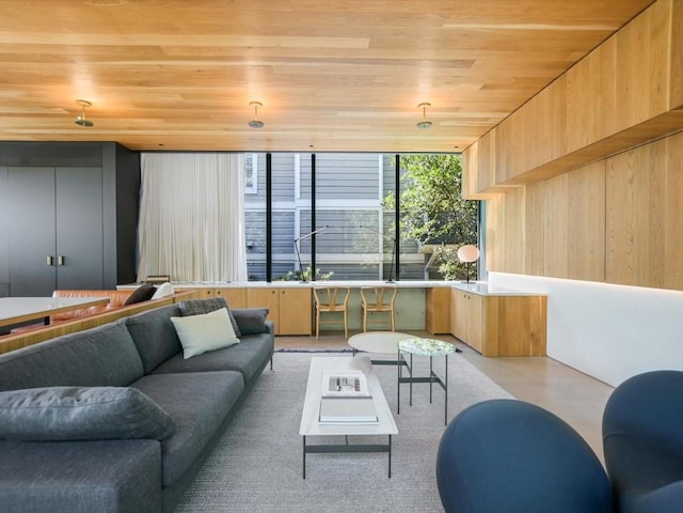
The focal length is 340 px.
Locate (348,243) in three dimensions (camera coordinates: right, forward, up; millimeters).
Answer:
(114, 5609, 220)

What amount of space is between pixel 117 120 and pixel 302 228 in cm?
278

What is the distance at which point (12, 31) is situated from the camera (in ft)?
7.44

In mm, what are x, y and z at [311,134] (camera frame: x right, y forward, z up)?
(-383, 4281, 1539)

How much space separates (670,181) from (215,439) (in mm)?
3292

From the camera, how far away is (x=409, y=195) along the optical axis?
556 cm

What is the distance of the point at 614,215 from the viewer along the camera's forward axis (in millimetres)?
2736

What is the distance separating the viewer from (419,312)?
5.43 m

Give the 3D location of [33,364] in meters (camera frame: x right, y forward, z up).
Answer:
(-1.42, 1.57, -0.50)

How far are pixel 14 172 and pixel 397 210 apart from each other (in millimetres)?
5423

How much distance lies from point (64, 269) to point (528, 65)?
5.80 metres

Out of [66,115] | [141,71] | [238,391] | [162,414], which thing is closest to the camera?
[162,414]

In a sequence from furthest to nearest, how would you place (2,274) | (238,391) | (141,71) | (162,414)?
1. (2,274)
2. (141,71)
3. (238,391)
4. (162,414)

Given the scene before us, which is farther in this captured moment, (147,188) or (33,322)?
(147,188)

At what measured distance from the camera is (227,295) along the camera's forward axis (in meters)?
4.89

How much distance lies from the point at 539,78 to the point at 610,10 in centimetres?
81

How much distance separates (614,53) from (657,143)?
0.69 m

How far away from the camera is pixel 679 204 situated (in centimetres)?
221

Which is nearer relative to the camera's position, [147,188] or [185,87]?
[185,87]

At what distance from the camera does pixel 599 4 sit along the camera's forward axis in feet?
6.62

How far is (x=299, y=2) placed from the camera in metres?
2.04

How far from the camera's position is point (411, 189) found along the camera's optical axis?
18.2 feet

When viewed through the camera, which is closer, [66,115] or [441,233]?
[66,115]
